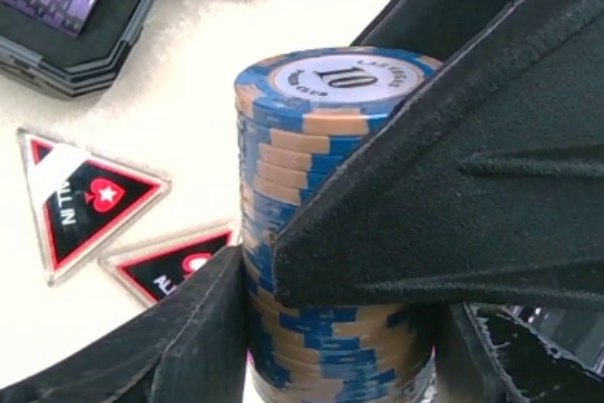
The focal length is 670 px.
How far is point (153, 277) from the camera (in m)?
0.310
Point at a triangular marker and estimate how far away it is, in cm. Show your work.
Pixel: (90, 193)
Edges: (33, 209), (168, 185)
Size in the image = sqrt((168 - 33)**2 + (209 - 185)**2) = 137 px
Physical size ~ 5.8 cm
Distance from the camera = focal length * physical size / size in the image = 670 * 5.8 / 137 = 28.4 cm
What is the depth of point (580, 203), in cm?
10.6
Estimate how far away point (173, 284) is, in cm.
31.4
